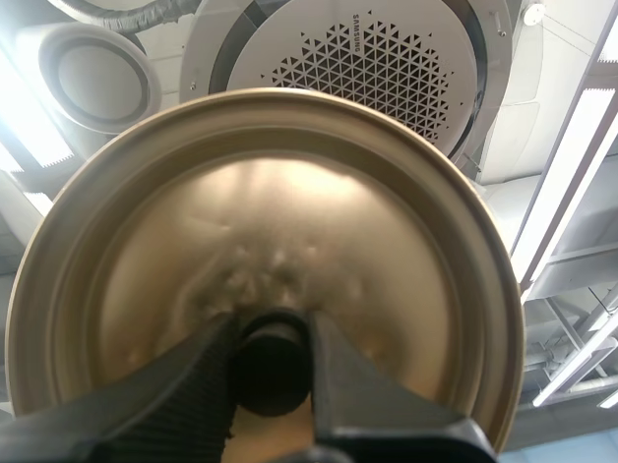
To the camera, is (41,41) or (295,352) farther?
(41,41)

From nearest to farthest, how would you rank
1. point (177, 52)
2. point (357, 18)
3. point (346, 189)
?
point (346, 189) → point (357, 18) → point (177, 52)

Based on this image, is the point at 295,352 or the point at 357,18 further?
the point at 357,18

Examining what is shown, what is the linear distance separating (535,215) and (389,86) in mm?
624

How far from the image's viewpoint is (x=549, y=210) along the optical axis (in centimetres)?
113.2

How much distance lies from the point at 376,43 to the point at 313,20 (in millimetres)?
155

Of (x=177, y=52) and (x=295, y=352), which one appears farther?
(x=177, y=52)

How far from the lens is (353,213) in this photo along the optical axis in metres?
0.139

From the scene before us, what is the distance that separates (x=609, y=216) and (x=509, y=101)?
0.618 metres

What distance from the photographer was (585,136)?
38.28 inches

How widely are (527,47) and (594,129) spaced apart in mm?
334

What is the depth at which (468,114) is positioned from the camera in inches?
39.44

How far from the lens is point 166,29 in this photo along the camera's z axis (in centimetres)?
102.4

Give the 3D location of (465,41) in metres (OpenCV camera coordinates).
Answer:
(0.371, -0.449, 0.889)

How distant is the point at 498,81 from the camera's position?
99.4cm

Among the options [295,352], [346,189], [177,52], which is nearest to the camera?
[295,352]

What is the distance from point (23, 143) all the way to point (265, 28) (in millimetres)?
836

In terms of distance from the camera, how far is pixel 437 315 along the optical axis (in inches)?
5.53

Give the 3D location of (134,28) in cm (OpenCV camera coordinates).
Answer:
(-46.4, -53.9, 101.4)

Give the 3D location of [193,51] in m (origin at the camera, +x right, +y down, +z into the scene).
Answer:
(-0.281, -0.438, 0.928)

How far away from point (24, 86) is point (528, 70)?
1.454 meters

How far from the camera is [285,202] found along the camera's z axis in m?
0.138

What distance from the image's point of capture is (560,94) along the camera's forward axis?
4.266 ft
